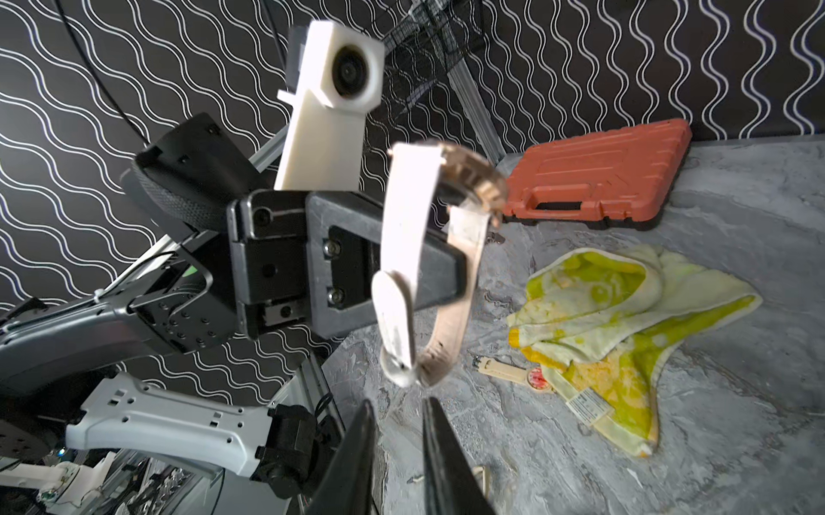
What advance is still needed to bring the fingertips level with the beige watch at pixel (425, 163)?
About 8 millimetres, forward only.
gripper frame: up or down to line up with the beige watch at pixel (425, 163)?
Go up.
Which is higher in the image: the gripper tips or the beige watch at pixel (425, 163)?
The beige watch at pixel (425, 163) is higher in the image.
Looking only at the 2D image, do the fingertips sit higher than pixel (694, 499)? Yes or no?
Yes.
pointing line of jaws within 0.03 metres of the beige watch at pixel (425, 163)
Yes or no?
No
